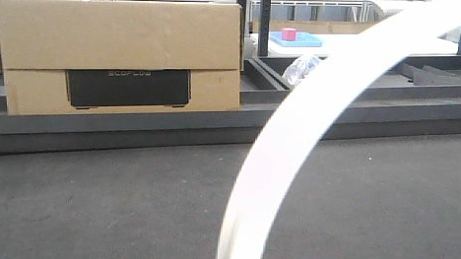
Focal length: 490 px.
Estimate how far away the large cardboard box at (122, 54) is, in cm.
91.6
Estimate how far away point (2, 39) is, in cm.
87.7
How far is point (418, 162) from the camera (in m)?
0.967
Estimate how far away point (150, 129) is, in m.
0.975
